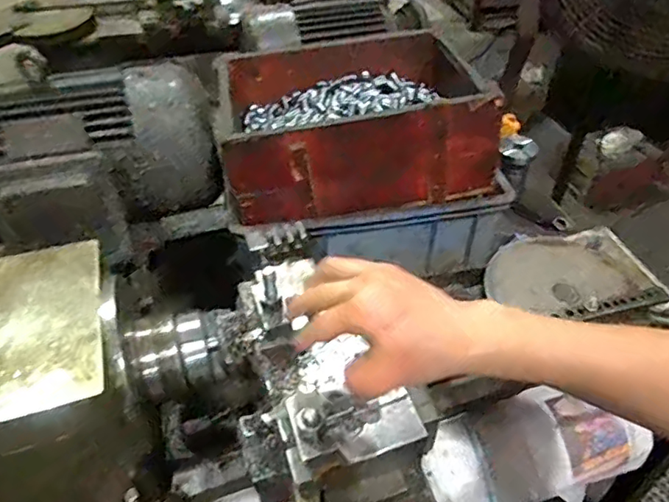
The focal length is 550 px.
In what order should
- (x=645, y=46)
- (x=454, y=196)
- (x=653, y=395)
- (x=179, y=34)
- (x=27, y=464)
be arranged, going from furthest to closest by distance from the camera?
(x=645, y=46) > (x=179, y=34) > (x=454, y=196) > (x=27, y=464) > (x=653, y=395)

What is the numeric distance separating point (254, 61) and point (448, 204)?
0.355 meters

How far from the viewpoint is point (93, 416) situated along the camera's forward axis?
14.89 inches

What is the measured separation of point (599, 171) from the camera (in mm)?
2149

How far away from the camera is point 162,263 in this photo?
94.3 cm

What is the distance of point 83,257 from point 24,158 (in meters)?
0.232

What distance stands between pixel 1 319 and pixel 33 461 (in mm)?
107

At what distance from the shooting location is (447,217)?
77.6 centimetres

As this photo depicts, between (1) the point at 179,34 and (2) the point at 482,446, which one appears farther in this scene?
(1) the point at 179,34

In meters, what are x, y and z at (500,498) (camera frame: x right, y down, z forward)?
(0.185, 0.276, 0.595)

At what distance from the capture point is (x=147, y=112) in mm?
677

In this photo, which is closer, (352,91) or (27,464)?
(27,464)

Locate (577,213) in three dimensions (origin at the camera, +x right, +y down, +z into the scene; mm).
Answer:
(1076, -168, 2346)

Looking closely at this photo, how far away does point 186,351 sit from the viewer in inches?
17.99

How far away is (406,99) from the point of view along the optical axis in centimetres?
81.1

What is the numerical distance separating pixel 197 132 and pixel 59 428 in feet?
1.384

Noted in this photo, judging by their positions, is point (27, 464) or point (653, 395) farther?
point (27, 464)

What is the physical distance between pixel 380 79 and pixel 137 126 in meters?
0.369

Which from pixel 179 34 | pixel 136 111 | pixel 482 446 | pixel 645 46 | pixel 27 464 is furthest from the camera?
pixel 645 46

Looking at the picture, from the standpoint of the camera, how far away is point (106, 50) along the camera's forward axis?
1.233 metres

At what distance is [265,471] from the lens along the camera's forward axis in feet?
1.607

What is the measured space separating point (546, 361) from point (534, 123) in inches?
97.41

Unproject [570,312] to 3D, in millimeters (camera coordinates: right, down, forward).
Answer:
(264, 69, 594)
